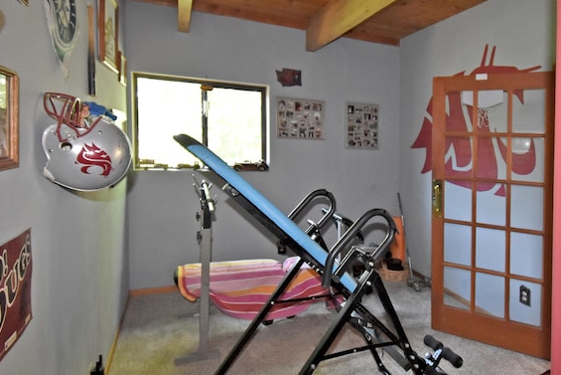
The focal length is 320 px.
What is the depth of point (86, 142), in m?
0.947
